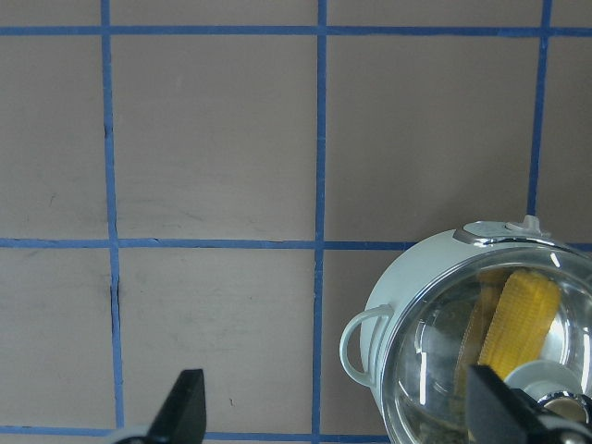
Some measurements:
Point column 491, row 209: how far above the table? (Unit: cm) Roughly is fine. 0 centimetres
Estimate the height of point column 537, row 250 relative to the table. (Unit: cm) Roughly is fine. 12 centimetres
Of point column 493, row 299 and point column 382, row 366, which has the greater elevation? point column 382, row 366
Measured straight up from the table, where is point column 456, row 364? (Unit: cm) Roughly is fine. 6 centimetres
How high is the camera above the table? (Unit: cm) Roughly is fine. 49 centimetres
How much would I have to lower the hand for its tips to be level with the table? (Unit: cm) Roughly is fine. 34 centimetres
